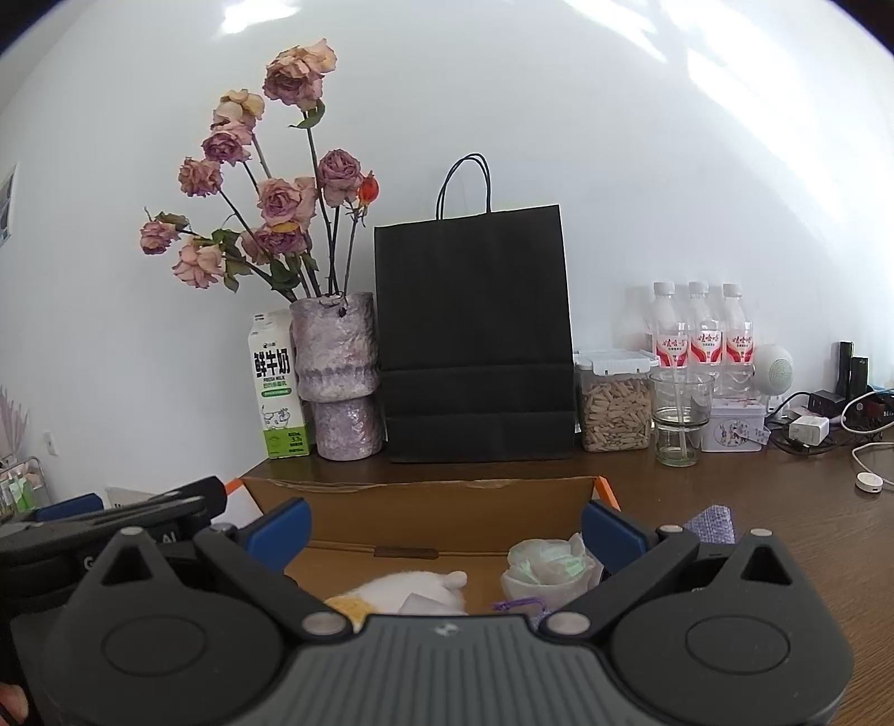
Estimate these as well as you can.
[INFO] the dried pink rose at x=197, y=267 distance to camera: 450 millimeters
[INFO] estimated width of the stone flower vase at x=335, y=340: 117 millimeters
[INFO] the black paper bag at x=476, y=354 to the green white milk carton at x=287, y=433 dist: 325 millimeters
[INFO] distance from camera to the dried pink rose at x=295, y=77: 302 millimeters
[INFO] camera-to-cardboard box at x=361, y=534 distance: 356 millimeters
